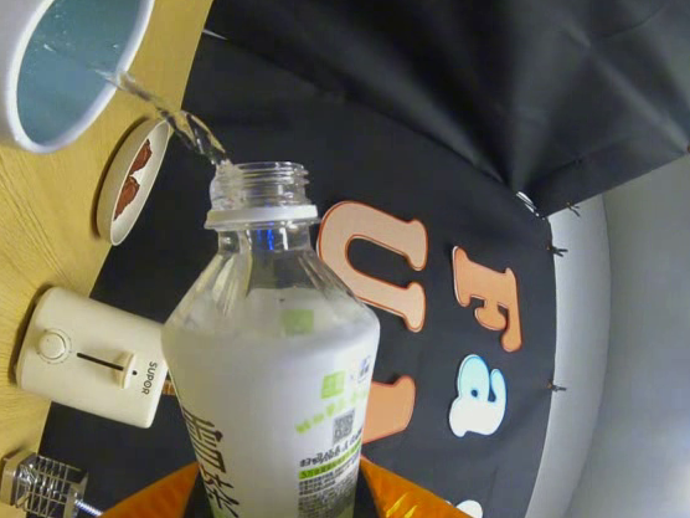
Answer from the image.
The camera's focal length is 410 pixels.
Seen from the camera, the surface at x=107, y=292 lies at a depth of 53.8 centimeters.
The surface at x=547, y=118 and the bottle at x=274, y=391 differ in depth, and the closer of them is the bottle at x=274, y=391.
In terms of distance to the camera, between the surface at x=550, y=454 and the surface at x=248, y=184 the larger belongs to the surface at x=550, y=454.
